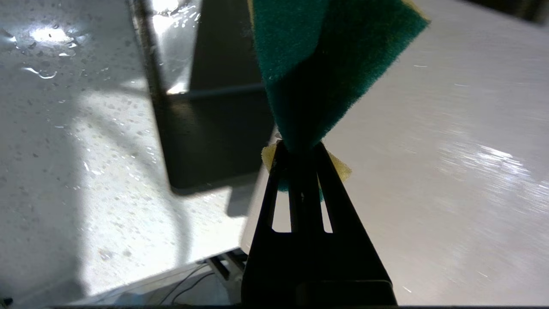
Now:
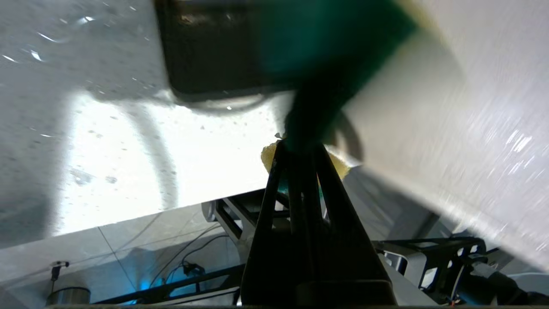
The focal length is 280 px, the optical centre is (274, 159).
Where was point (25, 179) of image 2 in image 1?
[67, 261]
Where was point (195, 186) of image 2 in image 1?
[189, 250]
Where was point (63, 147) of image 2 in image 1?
[96, 236]
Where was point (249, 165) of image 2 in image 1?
[229, 230]
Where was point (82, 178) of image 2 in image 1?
[106, 255]
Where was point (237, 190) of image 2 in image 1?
[221, 248]
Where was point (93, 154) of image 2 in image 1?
[116, 238]
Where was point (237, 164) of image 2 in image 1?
[220, 231]
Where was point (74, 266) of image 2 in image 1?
out of view
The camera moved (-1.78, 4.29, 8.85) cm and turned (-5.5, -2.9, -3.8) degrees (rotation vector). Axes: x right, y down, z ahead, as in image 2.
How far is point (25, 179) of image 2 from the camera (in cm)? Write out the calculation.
Same point in image 1: (67, 261)
Lens distortion: small
Corrected for the turn = (67, 261) rotated by (5.5, 2.9, 3.8) degrees = (88, 216)
Disparity in x = 88 - 25 = 63 px
Pixels from centre = 88 - 274 = -186 px
Depth = (focal length × move right - pixels from centre × move ahead) / disparity = (280 × (-1.78) - (-186) × 8.85) / 63 = (-498.4 - (-1646.1)) / 63 = 1147.7 / 63 = 18.2 cm
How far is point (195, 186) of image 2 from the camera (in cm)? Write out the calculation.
Same point in image 1: (189, 250)
Lens distortion: small
Corrected for the turn = (189, 250) rotated by (5.5, 2.9, 3.8) degrees = (201, 215)
Disparity in y = 215 - 186 = 29 px
Pixels from centre = 215 - 159 = 56 px
Depth = (focal length × move down - pixels from centre × move ahead) / disparity = (280 × 4.29 - 56 × 8.85) / 29 = (1201.2 - 495.6) / 29 = 705.6 / 29 = 24.3 cm
